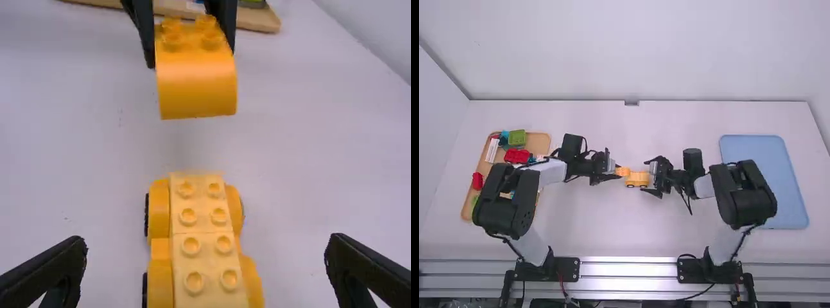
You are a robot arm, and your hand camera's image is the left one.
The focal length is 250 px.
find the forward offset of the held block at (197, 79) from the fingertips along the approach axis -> about 2.8 cm
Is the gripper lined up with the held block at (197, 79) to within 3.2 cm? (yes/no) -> no
